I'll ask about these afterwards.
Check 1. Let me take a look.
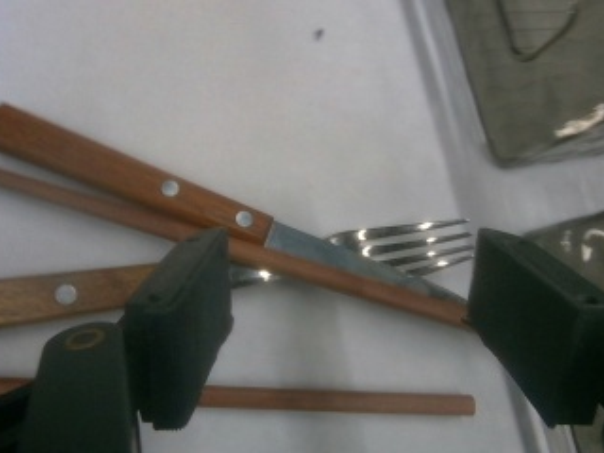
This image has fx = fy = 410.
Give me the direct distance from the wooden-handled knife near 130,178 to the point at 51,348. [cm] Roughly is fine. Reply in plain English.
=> Close to 9 cm.
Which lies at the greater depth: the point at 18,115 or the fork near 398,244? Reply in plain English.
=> The fork near 398,244 lies farther out.
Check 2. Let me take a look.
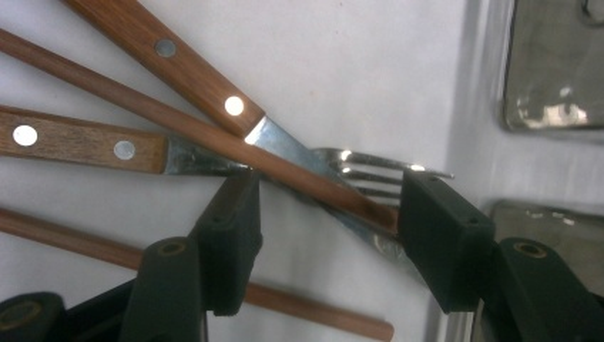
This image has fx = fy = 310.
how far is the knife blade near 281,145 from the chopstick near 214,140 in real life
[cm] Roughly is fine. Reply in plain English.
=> I'd say 2 cm.
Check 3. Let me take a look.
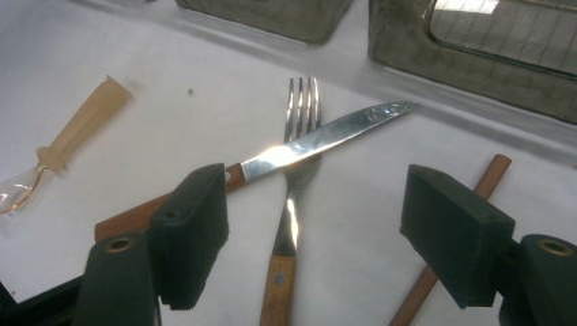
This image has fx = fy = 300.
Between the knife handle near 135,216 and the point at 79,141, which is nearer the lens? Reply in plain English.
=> The closer one is the knife handle near 135,216.
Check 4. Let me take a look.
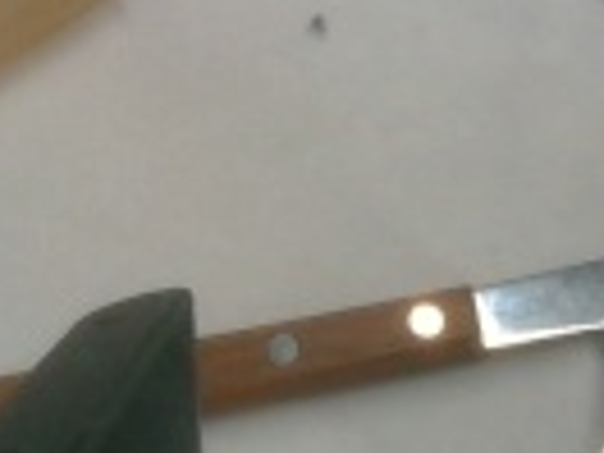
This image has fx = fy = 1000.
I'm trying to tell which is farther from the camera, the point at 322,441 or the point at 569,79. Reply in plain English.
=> My answer is the point at 569,79.
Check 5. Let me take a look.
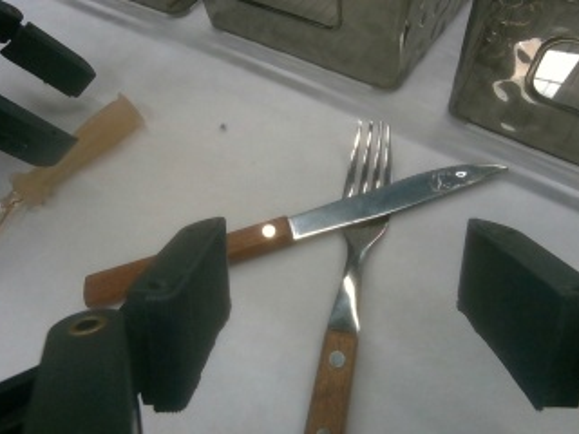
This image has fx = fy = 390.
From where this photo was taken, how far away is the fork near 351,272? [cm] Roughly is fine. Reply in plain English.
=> It's roughly 17 cm from the lens.
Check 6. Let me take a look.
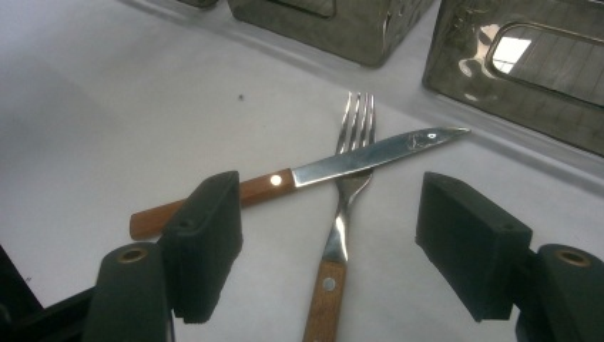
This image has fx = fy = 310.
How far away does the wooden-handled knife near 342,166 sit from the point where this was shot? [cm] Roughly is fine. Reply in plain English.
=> Approximately 18 cm.
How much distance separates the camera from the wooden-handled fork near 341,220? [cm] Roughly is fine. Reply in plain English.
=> About 17 cm.
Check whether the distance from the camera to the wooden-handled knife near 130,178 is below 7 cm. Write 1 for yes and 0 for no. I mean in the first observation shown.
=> 0
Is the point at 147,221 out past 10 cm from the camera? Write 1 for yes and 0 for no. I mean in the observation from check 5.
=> 1
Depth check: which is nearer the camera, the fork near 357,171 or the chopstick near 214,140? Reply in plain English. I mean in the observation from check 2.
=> I'd say the chopstick.
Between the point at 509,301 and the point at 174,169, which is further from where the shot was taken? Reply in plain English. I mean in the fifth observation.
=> The point at 174,169 is farther.
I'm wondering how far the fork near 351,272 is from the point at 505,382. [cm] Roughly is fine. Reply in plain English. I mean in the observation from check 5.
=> It's about 7 cm.
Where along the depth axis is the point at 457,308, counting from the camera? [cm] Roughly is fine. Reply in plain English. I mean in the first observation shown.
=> Approximately 16 cm.
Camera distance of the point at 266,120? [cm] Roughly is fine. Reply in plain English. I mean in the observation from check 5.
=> Looks like 23 cm.
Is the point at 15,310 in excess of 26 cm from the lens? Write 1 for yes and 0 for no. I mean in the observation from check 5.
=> 0
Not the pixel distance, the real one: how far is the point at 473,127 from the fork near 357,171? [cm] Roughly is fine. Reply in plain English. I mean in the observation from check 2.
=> About 6 cm.
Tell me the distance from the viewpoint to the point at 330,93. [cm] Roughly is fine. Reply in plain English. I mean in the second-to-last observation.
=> Close to 23 cm.
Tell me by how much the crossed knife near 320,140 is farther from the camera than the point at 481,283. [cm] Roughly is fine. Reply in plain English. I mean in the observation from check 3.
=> The crossed knife near 320,140 is 11 cm farther back.
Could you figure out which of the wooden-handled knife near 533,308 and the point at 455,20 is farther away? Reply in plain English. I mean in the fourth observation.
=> The point at 455,20 is the more distant one.
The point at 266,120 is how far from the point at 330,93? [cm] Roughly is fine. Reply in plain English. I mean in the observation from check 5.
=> Just about 4 cm.
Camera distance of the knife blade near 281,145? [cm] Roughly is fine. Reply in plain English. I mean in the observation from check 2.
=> The knife blade near 281,145 sits about 10 cm away.
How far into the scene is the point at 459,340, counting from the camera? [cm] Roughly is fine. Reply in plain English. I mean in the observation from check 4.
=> Its depth is about 18 cm.
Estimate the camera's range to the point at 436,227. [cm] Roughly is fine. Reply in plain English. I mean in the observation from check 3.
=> That's 8 cm.
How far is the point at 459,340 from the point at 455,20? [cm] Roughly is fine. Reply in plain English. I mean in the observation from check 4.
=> It comes to 8 cm.
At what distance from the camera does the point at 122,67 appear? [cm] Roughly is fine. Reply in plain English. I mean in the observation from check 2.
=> Its depth is about 10 cm.
